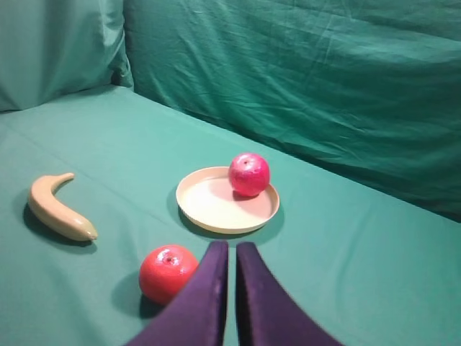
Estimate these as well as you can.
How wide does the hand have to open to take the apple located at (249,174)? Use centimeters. 7.9 centimeters
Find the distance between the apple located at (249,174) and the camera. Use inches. 25.3 inches
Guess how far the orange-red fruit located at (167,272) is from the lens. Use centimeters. 42.8 centimeters
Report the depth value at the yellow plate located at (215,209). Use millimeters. 647 millimeters
